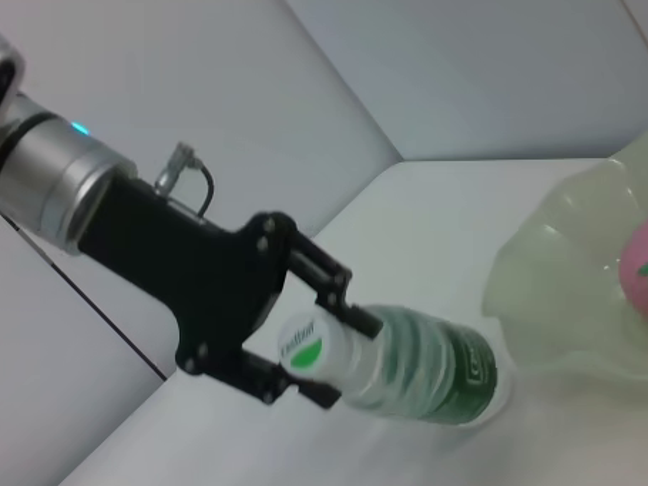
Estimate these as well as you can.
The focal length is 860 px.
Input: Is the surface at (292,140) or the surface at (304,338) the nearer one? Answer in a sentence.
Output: The closer one is the surface at (304,338).
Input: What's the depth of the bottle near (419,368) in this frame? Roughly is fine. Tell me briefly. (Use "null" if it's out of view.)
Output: Around 45 centimetres.
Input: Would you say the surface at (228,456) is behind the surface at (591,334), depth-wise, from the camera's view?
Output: yep
